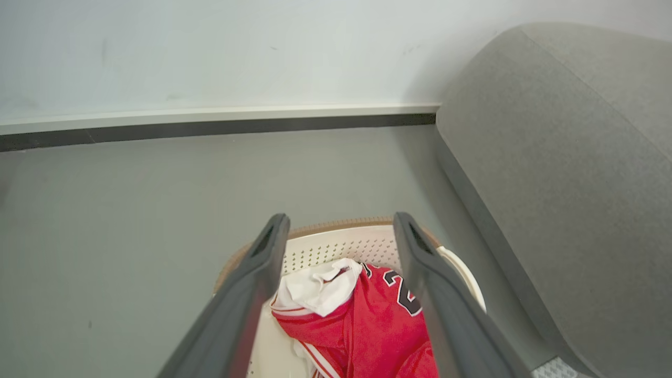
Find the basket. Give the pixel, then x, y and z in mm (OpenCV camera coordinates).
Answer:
(336, 244), at (3, 87, 355)

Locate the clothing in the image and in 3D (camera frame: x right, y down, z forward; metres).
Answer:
[367, 320], at (0.044, 0.177, 0.327)

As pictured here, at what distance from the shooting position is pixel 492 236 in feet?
1.472

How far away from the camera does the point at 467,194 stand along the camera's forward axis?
0.489m

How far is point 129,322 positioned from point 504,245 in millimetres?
584

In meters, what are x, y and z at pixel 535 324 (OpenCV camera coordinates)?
(0.327, 0.231, 0.403)

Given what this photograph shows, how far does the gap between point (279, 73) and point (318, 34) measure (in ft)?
0.345

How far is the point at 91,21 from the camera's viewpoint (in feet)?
1.145

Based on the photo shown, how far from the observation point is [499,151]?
402 millimetres

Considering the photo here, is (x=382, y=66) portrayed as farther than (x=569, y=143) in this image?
Yes

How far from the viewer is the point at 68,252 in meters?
0.387

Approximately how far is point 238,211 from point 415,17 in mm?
488

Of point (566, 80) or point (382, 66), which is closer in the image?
point (566, 80)

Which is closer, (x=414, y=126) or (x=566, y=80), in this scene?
(x=566, y=80)

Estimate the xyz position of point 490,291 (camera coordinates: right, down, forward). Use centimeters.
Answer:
(28.3, 19.7, 45.6)

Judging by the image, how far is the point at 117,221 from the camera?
1.399ft

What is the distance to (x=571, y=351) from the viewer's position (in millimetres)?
335

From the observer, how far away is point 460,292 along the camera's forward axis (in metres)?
0.069

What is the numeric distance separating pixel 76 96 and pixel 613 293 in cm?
83.4
